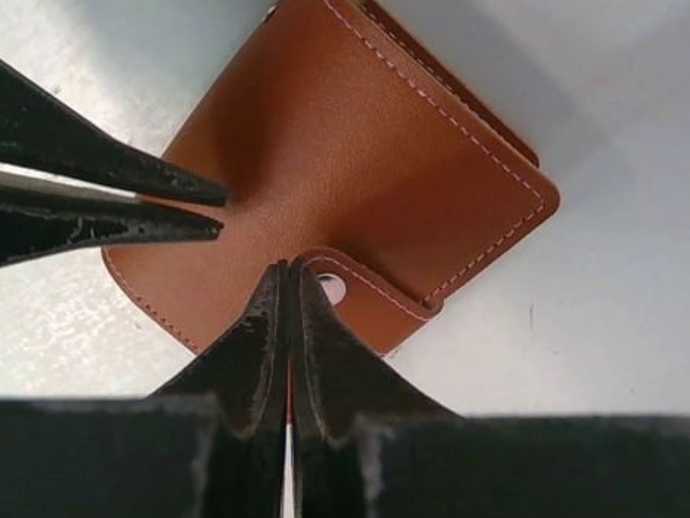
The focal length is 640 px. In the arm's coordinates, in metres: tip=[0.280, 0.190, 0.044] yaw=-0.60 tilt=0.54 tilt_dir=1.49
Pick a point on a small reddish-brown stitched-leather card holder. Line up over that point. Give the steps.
Small reddish-brown stitched-leather card holder: at (389, 183)
Going straight down, the gripper lands at: (302, 255)
Offset right in the image ≈ 0.021 m
Offset up in the image ≈ 0.021 m
Image right, in the arm's axes = (cos(yaw), sin(yaw)) = (cos(-0.60), sin(-0.60)) = (0.825, -0.565)
Image up, in the arm's axes = (-sin(yaw), cos(yaw)) = (0.565, 0.825)
Move = offset right × image right + offset up × image up = 0.021 × (0.825, -0.565) + 0.021 × (0.565, 0.825) = (0.029, 0.005) m
Target = tip + move = (0.280, 0.190) + (0.029, 0.005) = (0.309, 0.195) m
Distance to move = √(0.029² + 0.005²) = 0.029 m
Lined up before moving (within 0.02 m)? 0.029 ≥ 0.02, so no
